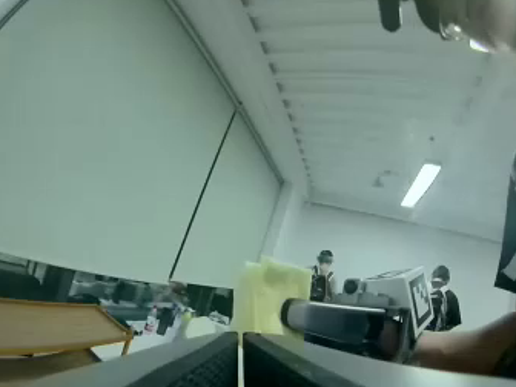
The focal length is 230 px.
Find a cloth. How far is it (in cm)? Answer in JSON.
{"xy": [267, 294], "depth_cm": 18.4}
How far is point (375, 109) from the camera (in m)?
2.006
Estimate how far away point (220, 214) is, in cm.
230.1
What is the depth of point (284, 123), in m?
2.591
